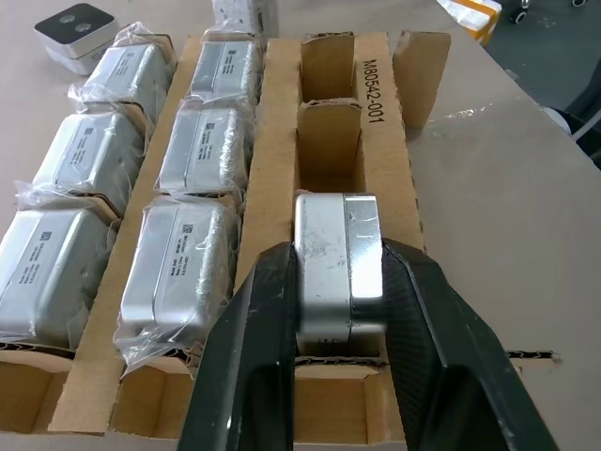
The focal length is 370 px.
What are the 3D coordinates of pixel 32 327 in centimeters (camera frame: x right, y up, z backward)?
(-7.3, -2.7, -10.0)

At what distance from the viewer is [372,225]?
0.096 metres

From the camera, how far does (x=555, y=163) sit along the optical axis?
174 millimetres

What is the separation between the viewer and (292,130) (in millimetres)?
151

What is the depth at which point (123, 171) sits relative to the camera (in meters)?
0.140

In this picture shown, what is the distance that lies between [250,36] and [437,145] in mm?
103

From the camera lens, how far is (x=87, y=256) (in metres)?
0.119

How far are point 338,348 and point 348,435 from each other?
0.045 meters

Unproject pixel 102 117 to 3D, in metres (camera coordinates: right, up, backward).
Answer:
(-0.077, 0.043, -0.143)

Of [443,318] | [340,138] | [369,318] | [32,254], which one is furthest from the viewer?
[340,138]

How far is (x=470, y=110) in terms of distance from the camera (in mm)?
197

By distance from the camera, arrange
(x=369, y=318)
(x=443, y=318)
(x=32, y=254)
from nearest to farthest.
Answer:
(x=443, y=318)
(x=369, y=318)
(x=32, y=254)

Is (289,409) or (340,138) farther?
(340,138)

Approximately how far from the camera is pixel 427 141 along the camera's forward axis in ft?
0.604

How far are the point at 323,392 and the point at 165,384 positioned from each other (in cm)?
5.3

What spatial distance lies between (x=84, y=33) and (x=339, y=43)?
169 millimetres

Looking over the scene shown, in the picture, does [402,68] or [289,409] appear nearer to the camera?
[289,409]

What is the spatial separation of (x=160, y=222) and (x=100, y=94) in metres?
0.076

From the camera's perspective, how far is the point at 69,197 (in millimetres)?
123

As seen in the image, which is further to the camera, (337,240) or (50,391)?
(50,391)

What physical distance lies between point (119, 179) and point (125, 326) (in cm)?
6.2

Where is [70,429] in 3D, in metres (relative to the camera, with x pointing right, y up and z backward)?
(-0.061, -0.053, -0.097)

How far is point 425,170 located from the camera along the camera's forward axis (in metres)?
0.173
